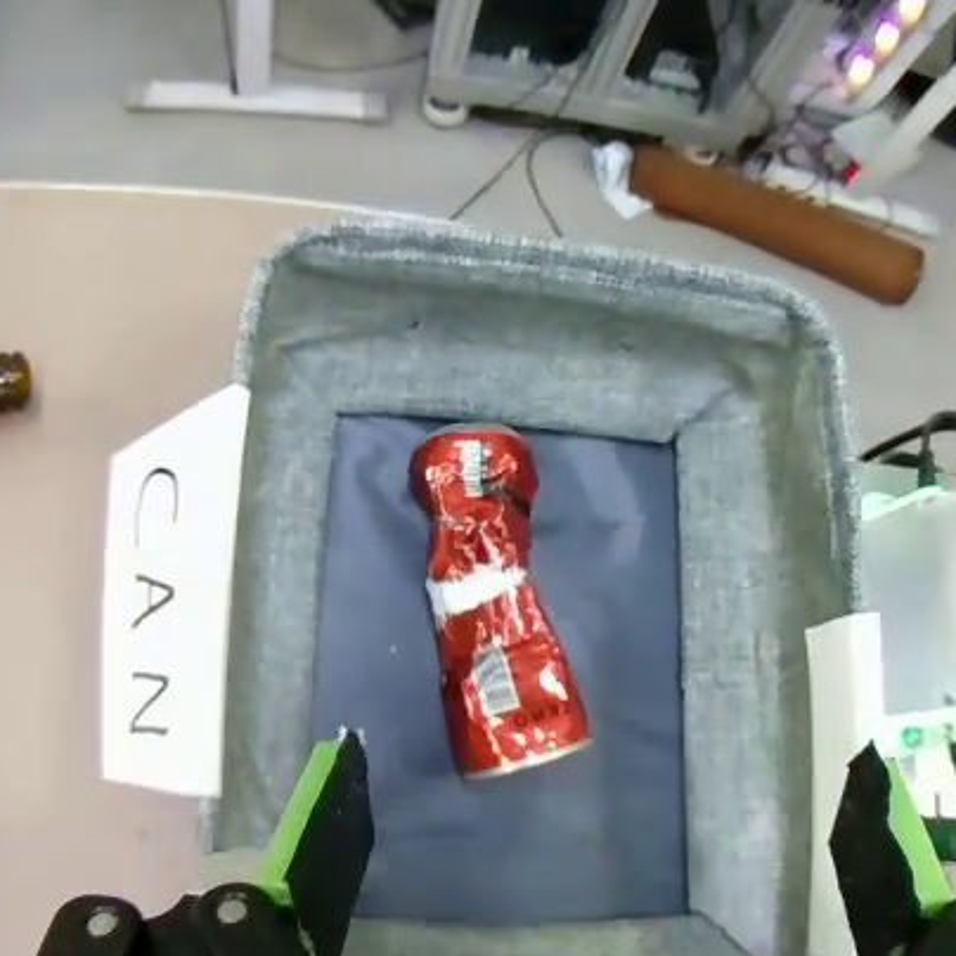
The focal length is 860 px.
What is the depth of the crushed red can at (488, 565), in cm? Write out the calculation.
True size ≈ 13.1 cm
Opposite edges: (463, 427), (525, 767)
Apparent size = √((525 - 463)² + (767 - 427)²) = 346 px
Distance = focal length · true size / apparent size = 860 · 13.1 / 346 = 32.6 cm
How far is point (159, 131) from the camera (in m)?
1.275
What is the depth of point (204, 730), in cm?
23.4
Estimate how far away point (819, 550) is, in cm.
31.9
